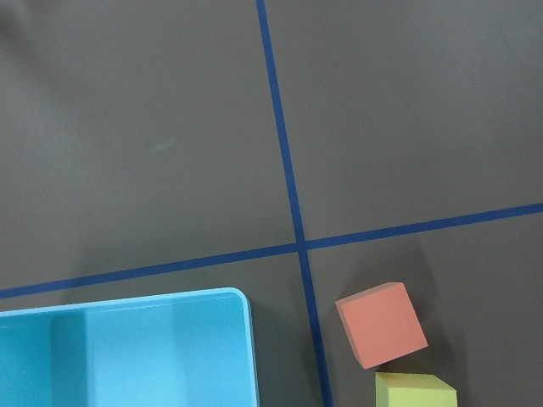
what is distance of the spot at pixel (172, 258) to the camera 45.0cm
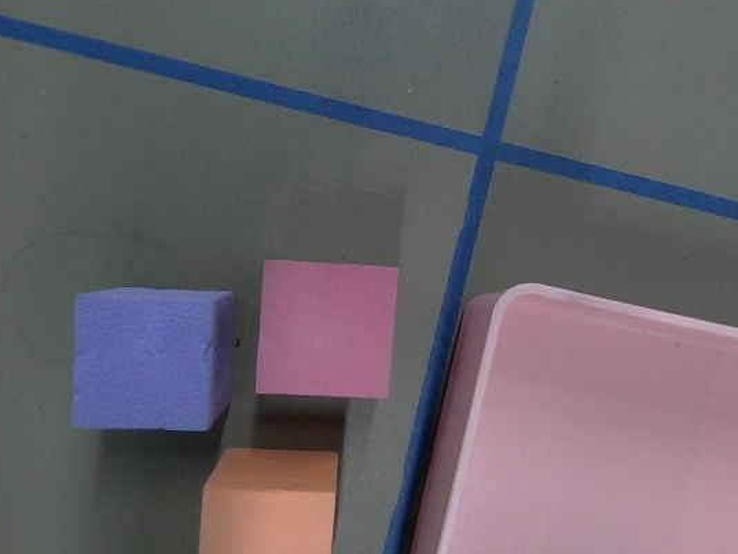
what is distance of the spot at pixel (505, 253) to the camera 34.7cm
